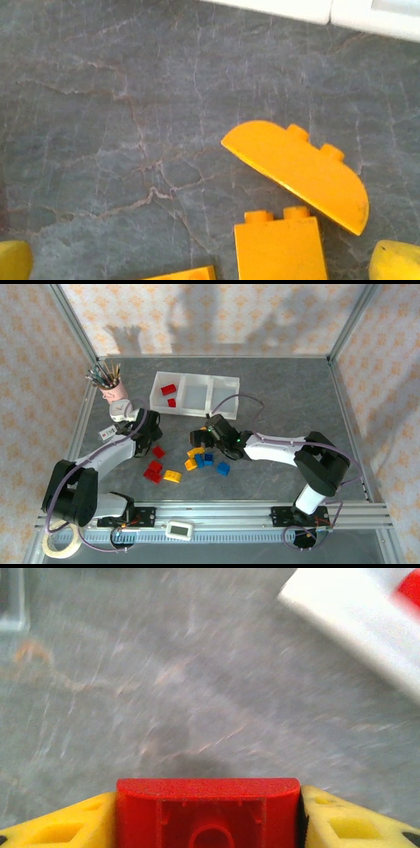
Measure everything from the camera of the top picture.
Q: Planning a pinch grasp on the half-round orange brick at (x=301, y=172): how wide is it in millimeters? Number only.
A: 20
Q: Please, the length of the half-round orange brick at (x=301, y=172) in millimeters? Number only.
A: 57
Q: Judging from the image, how far is the sloped orange brick at (x=282, y=272) from the half-round orange brick at (x=301, y=172) in millimeters? Number only.
A: 37
